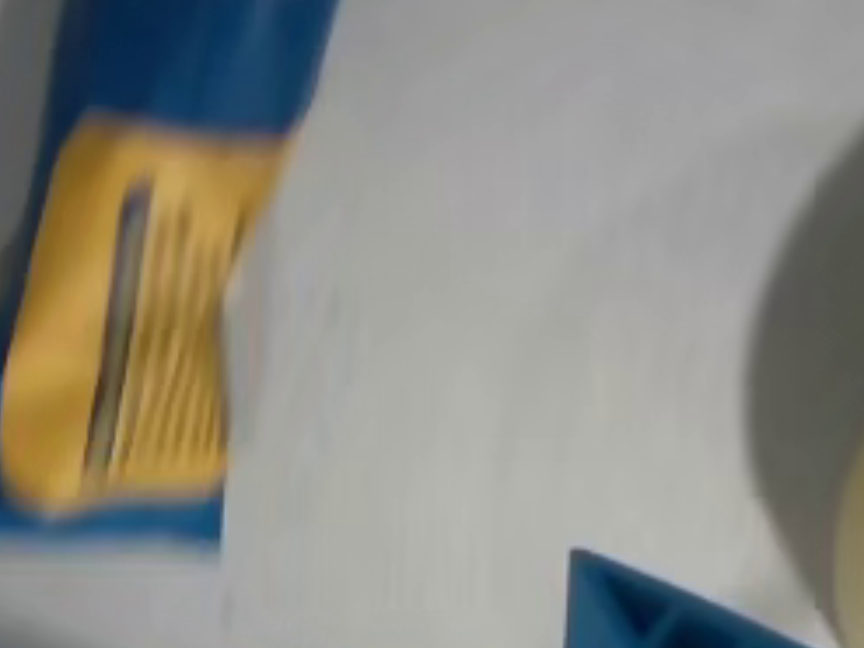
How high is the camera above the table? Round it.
11 inches

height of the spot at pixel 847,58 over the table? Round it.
0 inches

